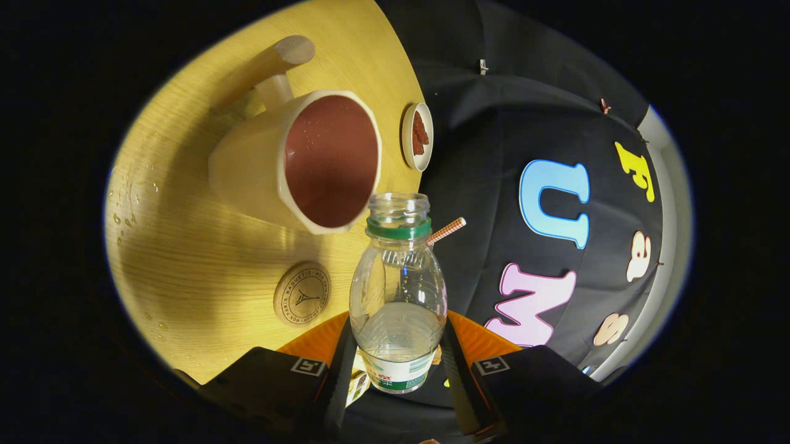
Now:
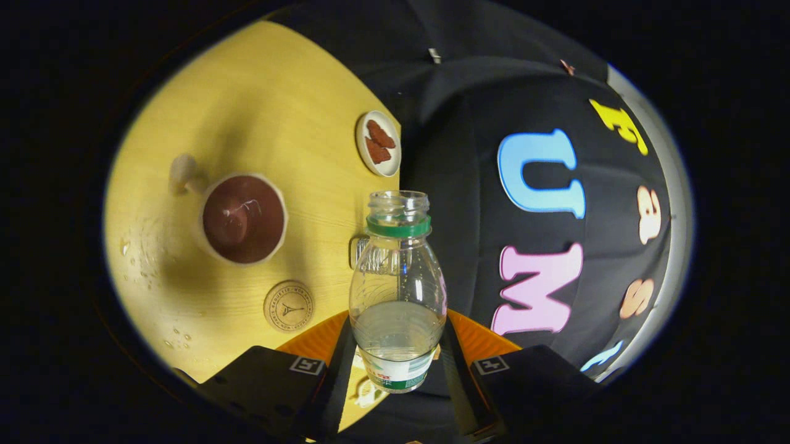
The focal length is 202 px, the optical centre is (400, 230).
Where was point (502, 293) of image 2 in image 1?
[497, 307]
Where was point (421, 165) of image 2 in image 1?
[447, 167]
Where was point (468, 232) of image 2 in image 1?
[477, 243]
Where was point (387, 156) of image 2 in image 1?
[421, 151]
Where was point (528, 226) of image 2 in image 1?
[533, 248]
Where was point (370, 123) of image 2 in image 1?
[416, 114]
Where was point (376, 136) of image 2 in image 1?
[417, 128]
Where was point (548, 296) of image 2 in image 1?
[537, 315]
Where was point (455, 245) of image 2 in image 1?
[463, 253]
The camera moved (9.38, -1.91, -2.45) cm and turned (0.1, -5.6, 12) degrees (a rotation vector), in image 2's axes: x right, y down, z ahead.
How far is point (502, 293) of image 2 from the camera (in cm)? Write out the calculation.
Same point in image 1: (497, 307)
Lens distortion: too large to triangulate
Depth ~ 53.1 cm
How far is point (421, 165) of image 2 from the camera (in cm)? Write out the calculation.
Same point in image 1: (447, 167)
Lens distortion: too large to triangulate
Depth ~ 65.7 cm
